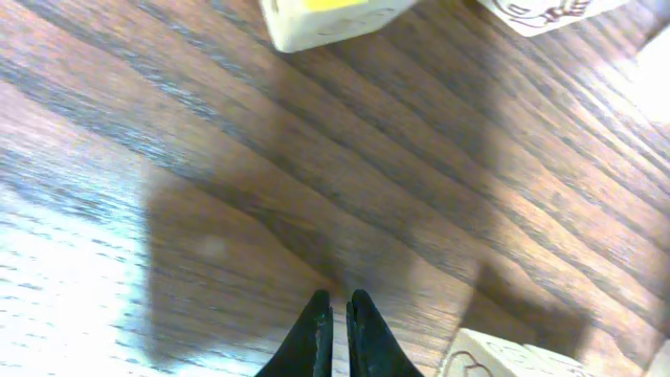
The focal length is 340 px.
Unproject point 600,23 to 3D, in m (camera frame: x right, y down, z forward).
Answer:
(0.090, -0.056, 0.115)

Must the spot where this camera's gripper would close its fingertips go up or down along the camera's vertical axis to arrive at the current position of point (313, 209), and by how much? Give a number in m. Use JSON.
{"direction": "up", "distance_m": 0.028}

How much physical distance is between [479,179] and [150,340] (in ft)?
0.344

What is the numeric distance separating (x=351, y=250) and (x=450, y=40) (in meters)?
0.068

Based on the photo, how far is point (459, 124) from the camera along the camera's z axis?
10.4 cm

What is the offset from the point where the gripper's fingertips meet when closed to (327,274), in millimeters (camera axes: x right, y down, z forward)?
(-2, -9, 3)

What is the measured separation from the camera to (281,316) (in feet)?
0.313

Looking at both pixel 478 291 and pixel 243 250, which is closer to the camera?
pixel 243 250

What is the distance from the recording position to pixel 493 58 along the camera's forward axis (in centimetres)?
10.4

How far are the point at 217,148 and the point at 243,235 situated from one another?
2.3 centimetres

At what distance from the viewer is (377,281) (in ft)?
0.338

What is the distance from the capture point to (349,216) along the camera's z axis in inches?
3.83

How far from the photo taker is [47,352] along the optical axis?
0.080 m

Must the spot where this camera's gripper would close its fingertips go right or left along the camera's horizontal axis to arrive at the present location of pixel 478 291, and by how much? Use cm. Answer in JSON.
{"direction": "right", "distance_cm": 4.9}

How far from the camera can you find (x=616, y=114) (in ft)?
0.403

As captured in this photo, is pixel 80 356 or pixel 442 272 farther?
pixel 442 272

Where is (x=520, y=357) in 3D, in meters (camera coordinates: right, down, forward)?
(0.058, 0.054, 0.107)

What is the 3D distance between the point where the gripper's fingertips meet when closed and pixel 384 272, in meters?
0.019

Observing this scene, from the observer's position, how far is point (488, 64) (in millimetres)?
104

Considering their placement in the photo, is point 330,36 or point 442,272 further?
point 442,272

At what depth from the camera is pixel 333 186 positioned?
0.095 meters

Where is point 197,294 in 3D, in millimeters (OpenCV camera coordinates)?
(-36, 28, 88)

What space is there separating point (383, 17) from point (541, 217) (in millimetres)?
89

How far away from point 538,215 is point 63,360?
0.475ft

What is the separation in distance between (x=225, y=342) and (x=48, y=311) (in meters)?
0.041
